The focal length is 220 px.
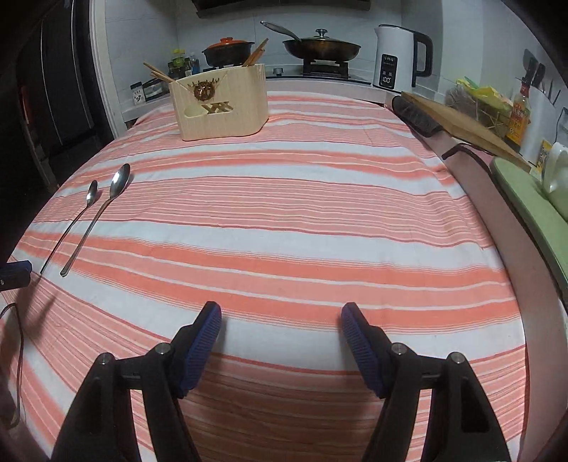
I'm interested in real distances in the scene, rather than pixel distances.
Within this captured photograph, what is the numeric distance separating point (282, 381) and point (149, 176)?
1.026 feet

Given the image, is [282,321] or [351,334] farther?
[282,321]

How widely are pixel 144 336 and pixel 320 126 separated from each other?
0.394m

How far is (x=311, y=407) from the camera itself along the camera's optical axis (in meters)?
0.095

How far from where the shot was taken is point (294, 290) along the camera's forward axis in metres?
0.146

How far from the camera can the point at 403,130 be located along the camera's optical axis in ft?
1.119

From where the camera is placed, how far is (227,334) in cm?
12.6

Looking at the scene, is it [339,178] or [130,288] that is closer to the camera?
[130,288]

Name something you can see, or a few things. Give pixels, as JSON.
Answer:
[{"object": "white electric kettle", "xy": [394, 59]}]

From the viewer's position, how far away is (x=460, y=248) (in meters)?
0.151

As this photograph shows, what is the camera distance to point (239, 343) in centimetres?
12.2

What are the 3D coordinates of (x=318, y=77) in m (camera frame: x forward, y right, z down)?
(0.579, 0.131, -0.576)

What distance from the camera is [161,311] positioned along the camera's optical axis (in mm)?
137

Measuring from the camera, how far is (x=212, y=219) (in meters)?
0.198

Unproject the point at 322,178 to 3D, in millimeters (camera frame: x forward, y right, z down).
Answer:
(232, 47, -74)

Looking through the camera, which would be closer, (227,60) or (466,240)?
(466,240)

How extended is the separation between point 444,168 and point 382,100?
0.434 metres

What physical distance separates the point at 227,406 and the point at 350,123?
0.449 metres
